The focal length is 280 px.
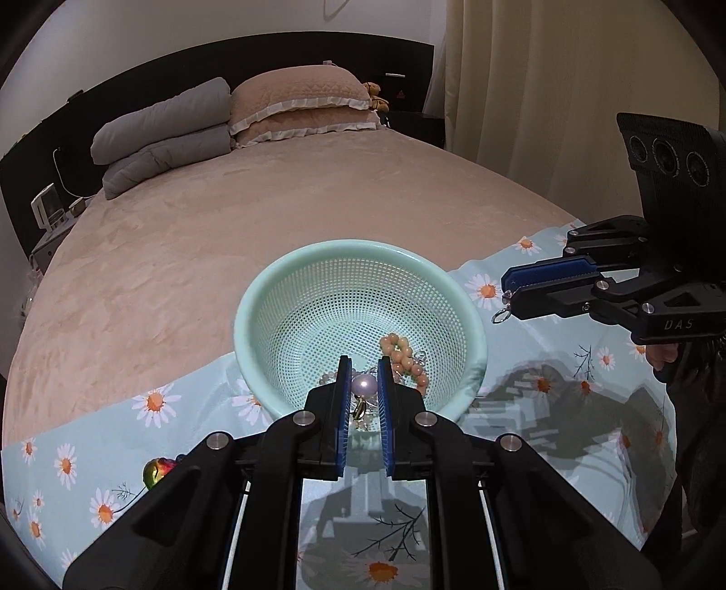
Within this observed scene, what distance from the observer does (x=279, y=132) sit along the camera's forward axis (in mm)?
1021

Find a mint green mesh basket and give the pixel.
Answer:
[463,300]

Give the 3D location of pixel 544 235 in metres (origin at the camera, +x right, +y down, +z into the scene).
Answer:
(0.365, -0.120, 0.467)

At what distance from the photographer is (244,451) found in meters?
0.067

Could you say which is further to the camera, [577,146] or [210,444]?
[577,146]

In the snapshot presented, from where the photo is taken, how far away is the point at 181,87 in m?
0.867

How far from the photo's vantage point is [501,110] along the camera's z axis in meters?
1.060

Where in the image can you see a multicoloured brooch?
(156, 469)

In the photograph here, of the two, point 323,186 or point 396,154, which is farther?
point 396,154

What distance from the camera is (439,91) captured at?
1.403 metres

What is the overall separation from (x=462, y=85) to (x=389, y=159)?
94.6 cm

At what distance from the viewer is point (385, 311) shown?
0.319 m

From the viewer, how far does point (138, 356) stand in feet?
0.849

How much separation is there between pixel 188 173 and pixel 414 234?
2.731ft

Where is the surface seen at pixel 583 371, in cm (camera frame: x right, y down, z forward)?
(28.0, 9.6, 26.3)

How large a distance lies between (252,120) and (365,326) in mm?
1095

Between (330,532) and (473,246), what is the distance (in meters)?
0.437

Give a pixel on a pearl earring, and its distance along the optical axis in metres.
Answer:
(365, 386), 0.115 metres

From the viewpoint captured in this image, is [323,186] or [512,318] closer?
[512,318]

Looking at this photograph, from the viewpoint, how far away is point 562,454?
0.196 meters

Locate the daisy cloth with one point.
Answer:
(114,431)

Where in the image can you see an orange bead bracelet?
(404, 356)
